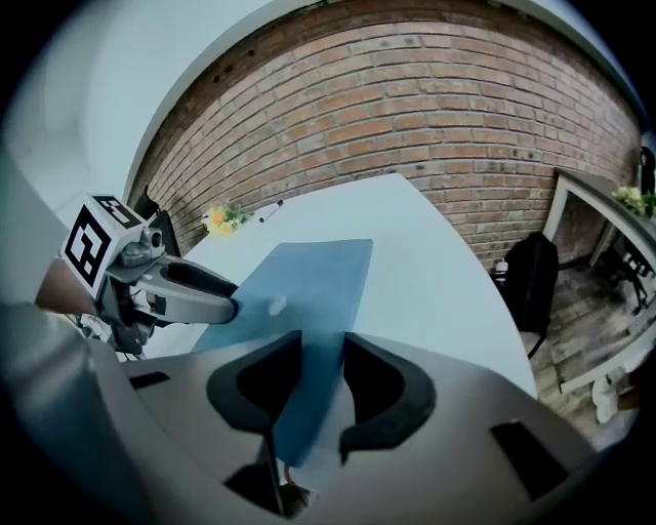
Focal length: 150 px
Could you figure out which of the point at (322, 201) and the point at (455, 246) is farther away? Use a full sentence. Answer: Out of the point at (322, 201) and the point at (455, 246), the one further from the camera is the point at (322, 201).
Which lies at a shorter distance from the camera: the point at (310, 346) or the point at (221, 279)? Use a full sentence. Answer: Of the point at (310, 346) and the point at (221, 279), nearest the camera position is the point at (310, 346).
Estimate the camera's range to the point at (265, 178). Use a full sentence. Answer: The point at (265, 178) sits 639 mm from the camera.
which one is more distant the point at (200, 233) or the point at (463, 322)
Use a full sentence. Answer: Depth comparison of the point at (200, 233) and the point at (463, 322): the farther is the point at (200, 233).
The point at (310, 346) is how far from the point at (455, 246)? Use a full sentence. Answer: Measured point to point, the point at (455, 246) and the point at (310, 346) are 183 mm apart.
